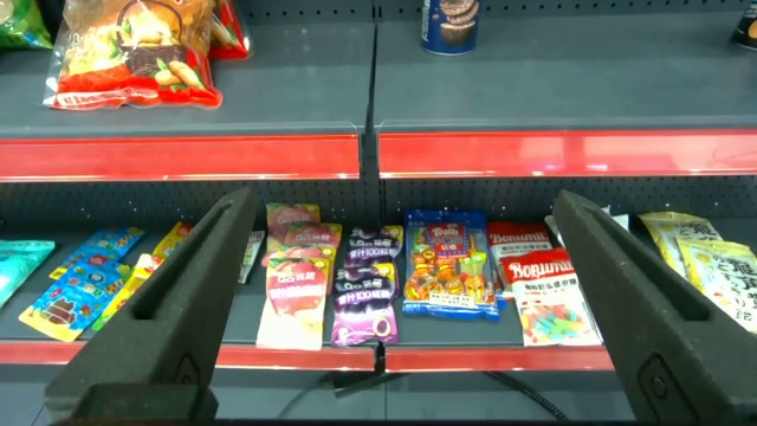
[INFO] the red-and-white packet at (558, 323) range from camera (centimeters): 63.2
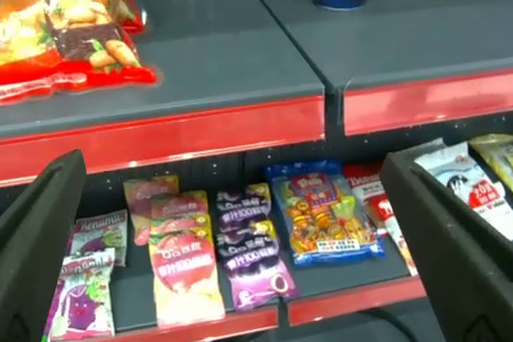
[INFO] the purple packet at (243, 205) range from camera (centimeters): 75.2
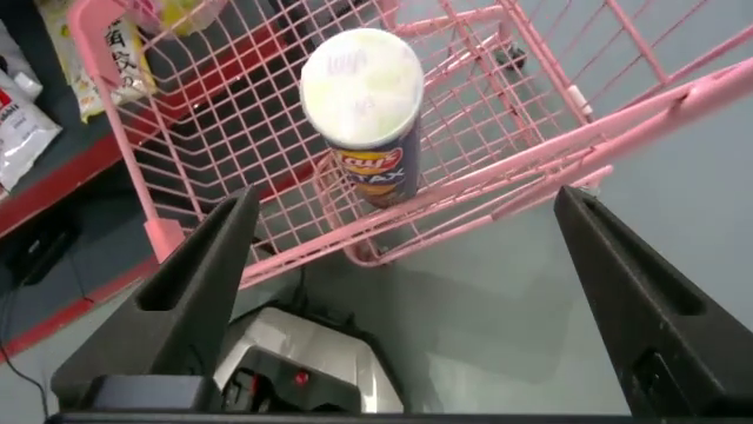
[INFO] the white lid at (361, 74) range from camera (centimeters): 21.6
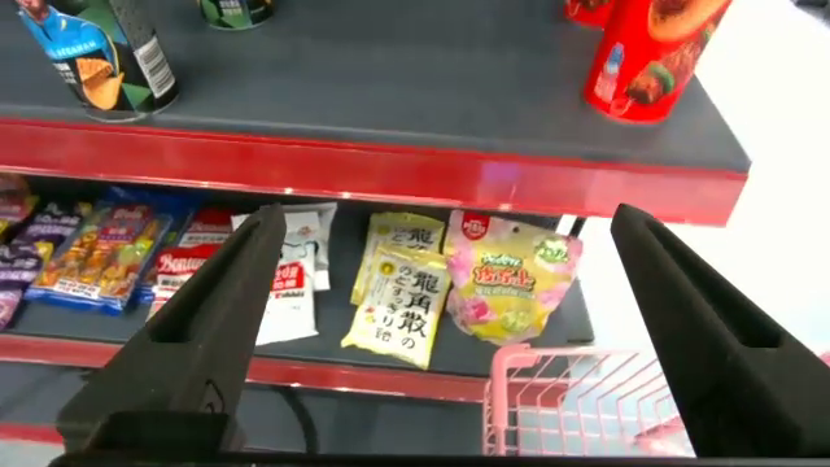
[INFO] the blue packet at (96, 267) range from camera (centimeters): 67.5
